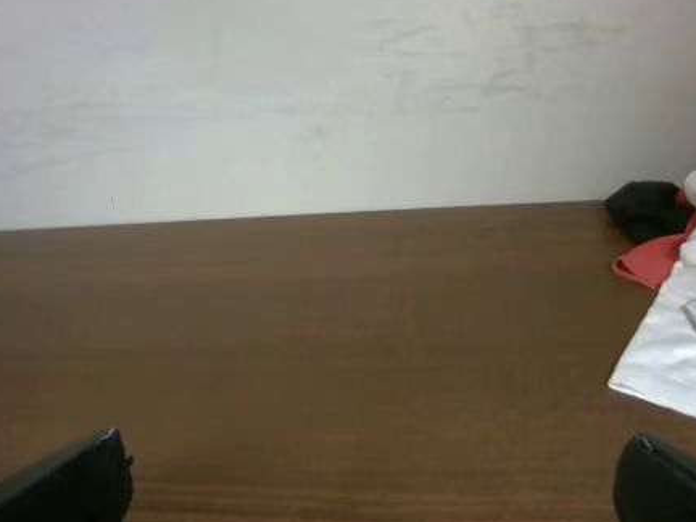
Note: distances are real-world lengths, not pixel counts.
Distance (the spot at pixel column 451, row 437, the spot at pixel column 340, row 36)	0.426 m
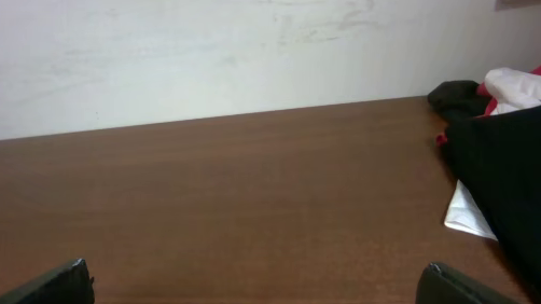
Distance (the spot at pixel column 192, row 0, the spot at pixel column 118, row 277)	0.425 m
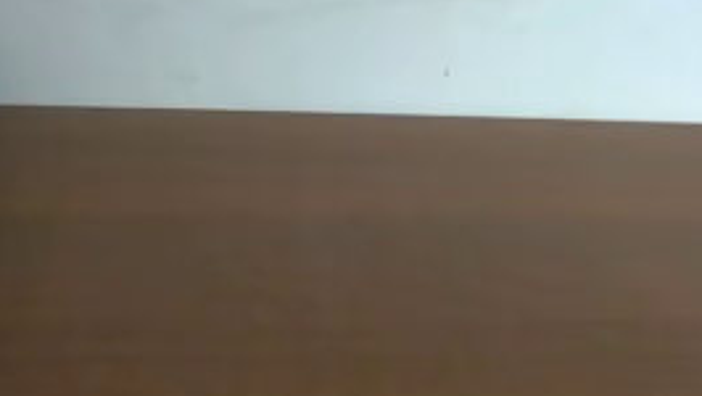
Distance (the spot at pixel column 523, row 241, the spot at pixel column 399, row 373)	0.143 m
